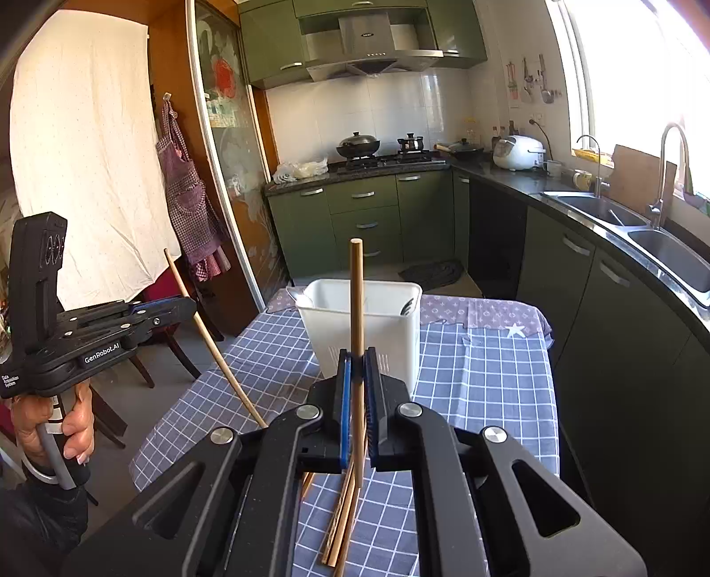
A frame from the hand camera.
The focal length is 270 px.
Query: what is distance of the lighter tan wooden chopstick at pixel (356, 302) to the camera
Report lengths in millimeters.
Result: Around 115 mm.
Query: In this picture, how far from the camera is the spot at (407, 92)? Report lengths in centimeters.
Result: 176.2 cm, roughly.
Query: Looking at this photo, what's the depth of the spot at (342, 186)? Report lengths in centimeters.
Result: 170.2 cm, roughly.
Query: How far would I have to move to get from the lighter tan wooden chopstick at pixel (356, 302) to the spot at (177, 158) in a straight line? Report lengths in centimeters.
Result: Approximately 140.3 cm.
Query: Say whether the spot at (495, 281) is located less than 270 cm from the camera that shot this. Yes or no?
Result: Yes.
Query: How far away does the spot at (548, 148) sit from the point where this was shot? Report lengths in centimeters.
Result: The depth is 117.1 cm.
